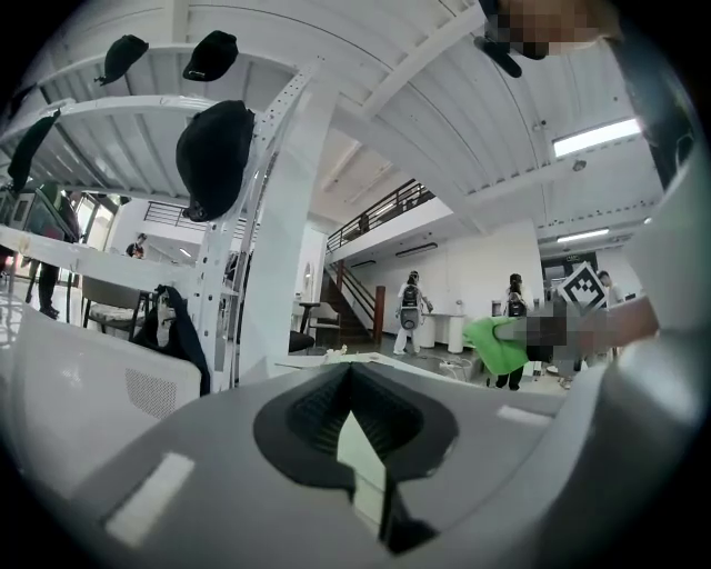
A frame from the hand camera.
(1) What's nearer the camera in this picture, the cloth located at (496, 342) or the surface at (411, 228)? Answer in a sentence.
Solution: It looks like the cloth located at (496, 342) is nearer.
